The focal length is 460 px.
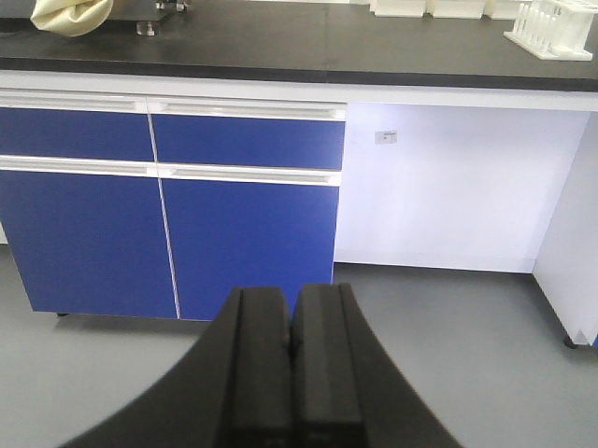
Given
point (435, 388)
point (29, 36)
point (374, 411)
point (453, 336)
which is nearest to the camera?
point (374, 411)

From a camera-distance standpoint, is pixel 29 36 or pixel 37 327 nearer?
pixel 29 36

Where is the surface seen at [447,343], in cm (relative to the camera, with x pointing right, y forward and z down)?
(40.7, 120.3, 36.3)

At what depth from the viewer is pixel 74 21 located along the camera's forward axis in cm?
89.8

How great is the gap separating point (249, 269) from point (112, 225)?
33.0 centimetres

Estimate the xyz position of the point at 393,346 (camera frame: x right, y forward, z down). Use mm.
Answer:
(269, 1198, 370)

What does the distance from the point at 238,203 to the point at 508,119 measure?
2.441 feet

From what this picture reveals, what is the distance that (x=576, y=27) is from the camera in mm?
886

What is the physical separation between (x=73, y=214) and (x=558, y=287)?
4.086 ft

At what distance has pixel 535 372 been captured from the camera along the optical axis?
44.58 inches

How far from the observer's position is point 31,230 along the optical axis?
108.2cm

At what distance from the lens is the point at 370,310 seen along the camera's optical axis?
1.306m

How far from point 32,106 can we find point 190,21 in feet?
1.387

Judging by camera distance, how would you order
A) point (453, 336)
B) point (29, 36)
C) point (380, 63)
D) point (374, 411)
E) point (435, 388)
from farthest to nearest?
point (453, 336) → point (435, 388) → point (29, 36) → point (380, 63) → point (374, 411)

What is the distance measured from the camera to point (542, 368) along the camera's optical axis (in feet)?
3.761

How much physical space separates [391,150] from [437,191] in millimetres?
189

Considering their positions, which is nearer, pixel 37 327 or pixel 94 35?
pixel 94 35

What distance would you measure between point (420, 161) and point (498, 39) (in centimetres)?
35.8

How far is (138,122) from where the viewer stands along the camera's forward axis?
36.52 inches

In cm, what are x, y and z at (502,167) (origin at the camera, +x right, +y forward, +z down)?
(58.5, 128.2, -10.0)

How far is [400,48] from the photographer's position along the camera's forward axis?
38.82 inches

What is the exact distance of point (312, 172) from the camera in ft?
3.139
